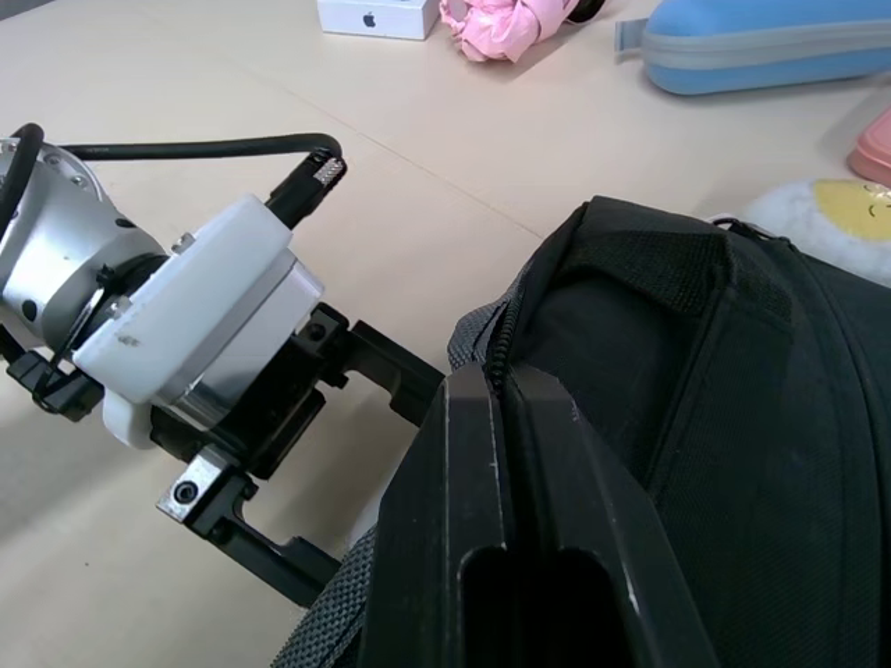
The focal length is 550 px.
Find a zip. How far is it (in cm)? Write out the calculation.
Position in the image: (777, 45)
Edge pixels: (766, 30), (768, 65)
Size in pixels = √((768 − 766)² + (65 − 30)²) = 35 px
True size ≈ 2.3 cm
Depth = focal length × true size ÷ size in pixels = 550 × 2.3 ÷ 35 = 36.1 cm
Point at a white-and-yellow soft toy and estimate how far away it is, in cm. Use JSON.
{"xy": [837, 221], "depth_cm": 28.8}
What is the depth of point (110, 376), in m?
0.119
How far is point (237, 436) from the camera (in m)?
0.150
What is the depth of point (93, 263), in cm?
15.2
